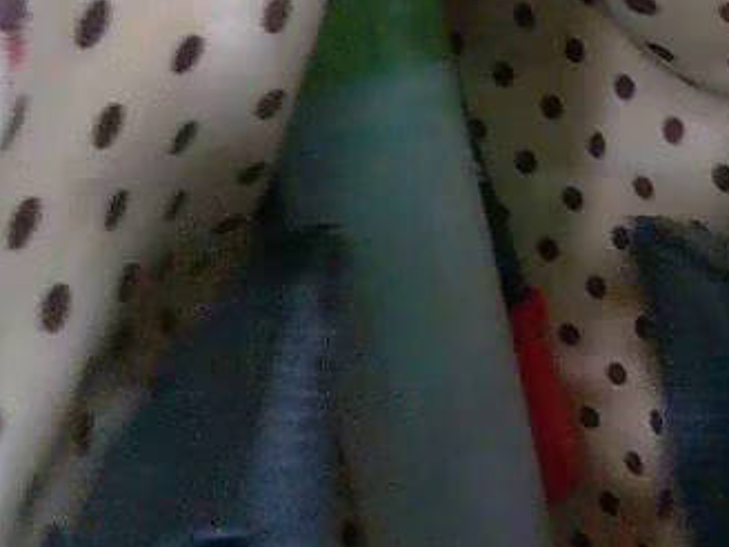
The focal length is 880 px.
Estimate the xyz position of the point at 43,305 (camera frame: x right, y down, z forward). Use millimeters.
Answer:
(-26, 2, 75)

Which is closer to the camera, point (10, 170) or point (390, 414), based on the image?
point (10, 170)

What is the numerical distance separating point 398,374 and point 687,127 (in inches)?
1.96

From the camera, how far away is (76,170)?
0.073 meters

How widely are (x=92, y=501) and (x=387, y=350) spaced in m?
0.054

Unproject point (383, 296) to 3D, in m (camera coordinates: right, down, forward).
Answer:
(0.003, 0.003, 0.111)

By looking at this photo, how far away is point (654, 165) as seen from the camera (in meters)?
0.117

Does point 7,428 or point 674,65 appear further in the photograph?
point 674,65

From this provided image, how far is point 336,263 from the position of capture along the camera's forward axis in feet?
0.272

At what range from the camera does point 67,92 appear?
2.68 inches

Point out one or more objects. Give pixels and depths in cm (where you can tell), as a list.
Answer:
- green marker [398, 310]: 11.2 cm
- red marker [543, 392]

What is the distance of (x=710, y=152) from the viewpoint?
0.360ft

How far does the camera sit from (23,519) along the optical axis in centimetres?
7.9

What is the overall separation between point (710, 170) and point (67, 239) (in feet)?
0.258

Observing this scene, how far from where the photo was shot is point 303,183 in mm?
109

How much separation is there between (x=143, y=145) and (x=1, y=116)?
1.7 cm

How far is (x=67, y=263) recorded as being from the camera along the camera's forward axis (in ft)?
0.251
